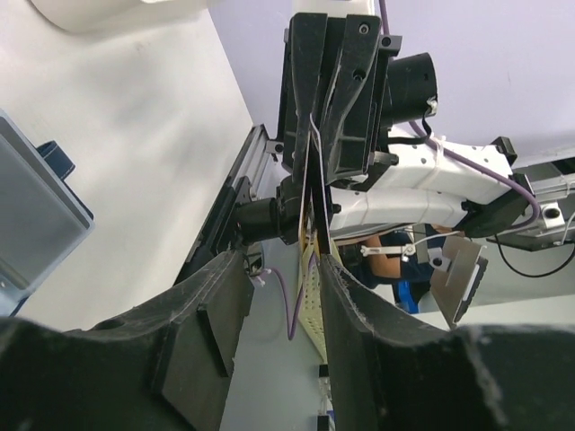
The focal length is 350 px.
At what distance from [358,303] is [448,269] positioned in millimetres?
903

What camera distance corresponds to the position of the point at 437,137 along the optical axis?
42.5 centimetres

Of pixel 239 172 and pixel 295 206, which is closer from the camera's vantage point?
pixel 295 206

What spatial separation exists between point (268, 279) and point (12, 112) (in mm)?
448

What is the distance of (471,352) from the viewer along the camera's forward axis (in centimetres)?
3.2

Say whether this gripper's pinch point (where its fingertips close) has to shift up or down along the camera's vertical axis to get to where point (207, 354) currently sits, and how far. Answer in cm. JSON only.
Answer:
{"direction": "down", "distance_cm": 1.9}

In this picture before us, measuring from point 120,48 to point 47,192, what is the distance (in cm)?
20.2

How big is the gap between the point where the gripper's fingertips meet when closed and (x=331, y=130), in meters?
0.083

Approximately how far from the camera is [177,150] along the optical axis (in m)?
0.421

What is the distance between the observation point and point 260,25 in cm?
63.7

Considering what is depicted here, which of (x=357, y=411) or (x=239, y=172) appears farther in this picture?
(x=239, y=172)

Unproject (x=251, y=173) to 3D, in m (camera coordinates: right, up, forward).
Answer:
(-0.073, 0.082, 0.642)

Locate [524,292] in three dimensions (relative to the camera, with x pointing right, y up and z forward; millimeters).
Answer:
(1663, -524, 2484)

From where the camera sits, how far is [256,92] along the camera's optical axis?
27.99 inches

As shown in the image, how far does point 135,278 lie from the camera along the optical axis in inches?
12.20

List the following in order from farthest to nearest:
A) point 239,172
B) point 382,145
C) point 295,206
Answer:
point 239,172 → point 295,206 → point 382,145

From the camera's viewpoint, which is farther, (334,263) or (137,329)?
(334,263)

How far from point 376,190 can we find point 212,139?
0.249 m

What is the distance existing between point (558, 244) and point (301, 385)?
54.3 cm

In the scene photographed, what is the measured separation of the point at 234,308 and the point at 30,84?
24.0 centimetres

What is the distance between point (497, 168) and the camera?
440 mm

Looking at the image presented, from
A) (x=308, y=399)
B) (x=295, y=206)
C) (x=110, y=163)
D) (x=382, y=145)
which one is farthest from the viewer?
(x=308, y=399)

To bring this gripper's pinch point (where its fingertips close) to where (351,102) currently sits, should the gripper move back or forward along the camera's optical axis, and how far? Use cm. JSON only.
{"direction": "forward", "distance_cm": 6.0}

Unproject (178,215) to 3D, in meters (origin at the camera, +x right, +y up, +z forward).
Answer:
(-0.127, 0.004, 0.396)

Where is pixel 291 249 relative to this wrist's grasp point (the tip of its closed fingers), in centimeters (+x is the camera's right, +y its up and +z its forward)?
(0.5, -5.2, 64.5)

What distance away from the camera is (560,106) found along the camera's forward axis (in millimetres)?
747

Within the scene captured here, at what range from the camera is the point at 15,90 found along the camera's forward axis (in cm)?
23.6
